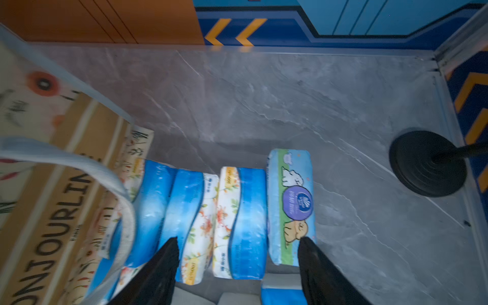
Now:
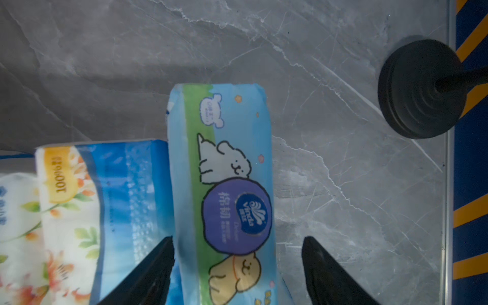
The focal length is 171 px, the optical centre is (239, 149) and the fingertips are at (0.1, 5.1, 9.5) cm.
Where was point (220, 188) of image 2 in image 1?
[290, 189]
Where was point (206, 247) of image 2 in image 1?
[283, 214]
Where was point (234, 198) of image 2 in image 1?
[296, 194]
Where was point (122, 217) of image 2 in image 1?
[248, 197]
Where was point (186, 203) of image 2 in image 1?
[275, 193]
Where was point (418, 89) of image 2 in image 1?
[418, 160]
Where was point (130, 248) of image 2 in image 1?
[248, 212]
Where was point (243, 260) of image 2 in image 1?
[299, 223]
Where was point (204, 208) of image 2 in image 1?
[283, 196]
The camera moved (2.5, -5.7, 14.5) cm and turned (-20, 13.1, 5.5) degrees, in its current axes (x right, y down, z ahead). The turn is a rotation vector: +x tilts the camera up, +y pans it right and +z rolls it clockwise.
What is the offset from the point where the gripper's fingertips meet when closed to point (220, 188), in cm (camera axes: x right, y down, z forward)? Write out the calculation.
Match in image 1: (290, 189)
Lens distortion: small
Without the rotation = (290, 189) rotated by (20, -13.1, -5.5) degrees = (249, 125)
Shift in y = 125 - 188 = -63 px
Pixels from centre = 125 - 149 = -24 px
Depth = (focal length × move down - pixels from centre × move ahead) / shift = (171 × (-5.7) - (-24) × 14.5) / (-63) = (-974.7 - (-348)) / (-63) = -626.7 / (-63) = 9.9 cm
Right of the camera ≈ -1.1 cm
Down from the camera ≈ 2.1 cm
From the fingertips = (right, down, depth) - fingertips = (-1.1, 2.1, 9.9) - (0.1, 5.1, 9.5) = (-1.2, -3.0, 0.4) cm
Would the fingertips close on that exact spot? no
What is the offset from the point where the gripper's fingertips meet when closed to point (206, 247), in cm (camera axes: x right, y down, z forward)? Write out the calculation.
Match in image 1: (283, 214)
Lens distortion: small
Without the rotation = (283, 214) rotated by (20, -13.1, -5.5) degrees = (244, 148)
Shift in y = 148 - 247 = -99 px
Pixels from centre = 148 - 149 = -1 px
Depth = (focal length × move down - pixels from centre × move ahead) / shift = (171 × (-5.7) - (-1) × 14.5) / (-99) = (-974.7 - (-14.5)) / (-99) = -960.2 / (-99) = 9.7 cm
Right of the camera ≈ -1.9 cm
Down from the camera ≈ 5.2 cm
From the fingertips = (right, down, depth) - fingertips = (-1.9, 5.2, 9.7) - (0.1, 5.1, 9.5) = (-2.0, 0.1, 0.2) cm
Would the fingertips close on that exact spot? yes
